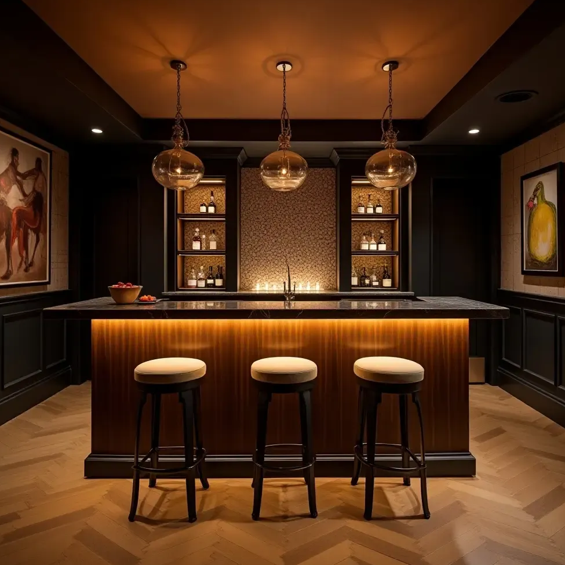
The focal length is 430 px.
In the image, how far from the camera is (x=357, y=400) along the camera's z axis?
2938mm

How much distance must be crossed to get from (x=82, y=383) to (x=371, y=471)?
168 inches

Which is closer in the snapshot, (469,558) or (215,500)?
(469,558)

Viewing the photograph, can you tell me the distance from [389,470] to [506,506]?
820 mm

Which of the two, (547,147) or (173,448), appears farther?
(547,147)

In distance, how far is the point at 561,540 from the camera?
2.22 m

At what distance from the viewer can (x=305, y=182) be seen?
5859mm

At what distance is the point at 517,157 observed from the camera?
16.0 ft

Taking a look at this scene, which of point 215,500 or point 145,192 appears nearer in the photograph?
point 215,500

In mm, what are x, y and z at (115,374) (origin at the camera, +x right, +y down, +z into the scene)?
(-1149, 635, 2973)

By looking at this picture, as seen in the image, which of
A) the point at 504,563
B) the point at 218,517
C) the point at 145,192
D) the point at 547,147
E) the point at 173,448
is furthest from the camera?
the point at 145,192

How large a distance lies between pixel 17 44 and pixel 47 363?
131 inches

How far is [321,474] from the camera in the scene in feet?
9.69

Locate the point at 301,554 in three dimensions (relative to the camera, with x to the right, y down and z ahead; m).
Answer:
(0.10, 1.35, 2.13)

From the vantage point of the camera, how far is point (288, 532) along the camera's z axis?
2319mm

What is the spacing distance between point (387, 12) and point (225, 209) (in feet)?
10.3

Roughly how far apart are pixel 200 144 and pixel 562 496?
480 centimetres

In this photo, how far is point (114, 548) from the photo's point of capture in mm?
2194

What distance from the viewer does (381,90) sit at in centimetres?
407

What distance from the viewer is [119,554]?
2.15 metres

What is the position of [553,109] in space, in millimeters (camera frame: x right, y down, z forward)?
(2493, -1595, 3919)

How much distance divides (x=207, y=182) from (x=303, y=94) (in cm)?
196

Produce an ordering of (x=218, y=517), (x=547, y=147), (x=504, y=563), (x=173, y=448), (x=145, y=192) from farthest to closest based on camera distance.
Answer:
(x=145, y=192)
(x=547, y=147)
(x=173, y=448)
(x=218, y=517)
(x=504, y=563)
